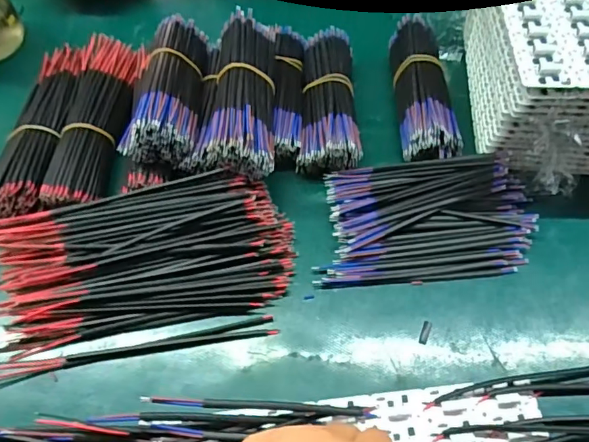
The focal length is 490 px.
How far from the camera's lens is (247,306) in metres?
0.36

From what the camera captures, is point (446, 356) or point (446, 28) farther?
point (446, 28)

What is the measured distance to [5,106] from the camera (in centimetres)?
51.6

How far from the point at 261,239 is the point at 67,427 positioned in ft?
0.56

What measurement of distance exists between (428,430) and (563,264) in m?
0.16

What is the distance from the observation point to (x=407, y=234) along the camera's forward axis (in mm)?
375

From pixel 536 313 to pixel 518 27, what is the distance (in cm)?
20.7

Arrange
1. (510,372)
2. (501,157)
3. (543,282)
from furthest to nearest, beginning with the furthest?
(501,157)
(543,282)
(510,372)

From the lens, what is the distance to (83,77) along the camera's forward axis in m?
0.47

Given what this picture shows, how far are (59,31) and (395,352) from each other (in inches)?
18.94

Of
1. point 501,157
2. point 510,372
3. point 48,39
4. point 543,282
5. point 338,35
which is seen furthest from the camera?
point 48,39

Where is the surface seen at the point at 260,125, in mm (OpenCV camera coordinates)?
(-26, -73, 374)

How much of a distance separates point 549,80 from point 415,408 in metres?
0.23

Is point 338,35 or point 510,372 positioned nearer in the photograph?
point 510,372

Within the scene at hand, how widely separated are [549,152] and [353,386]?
9.12 inches

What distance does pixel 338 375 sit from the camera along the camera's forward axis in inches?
12.69

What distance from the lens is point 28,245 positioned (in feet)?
1.23

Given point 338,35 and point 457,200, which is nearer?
point 457,200

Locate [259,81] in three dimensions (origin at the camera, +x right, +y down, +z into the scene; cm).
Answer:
(-2.8, -11.3, 39.7)

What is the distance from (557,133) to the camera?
360 mm

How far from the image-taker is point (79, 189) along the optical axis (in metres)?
0.40

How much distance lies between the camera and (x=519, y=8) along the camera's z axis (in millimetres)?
356

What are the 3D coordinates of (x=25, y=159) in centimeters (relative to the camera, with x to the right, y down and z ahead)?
(-22.1, -5.1, 41.2)
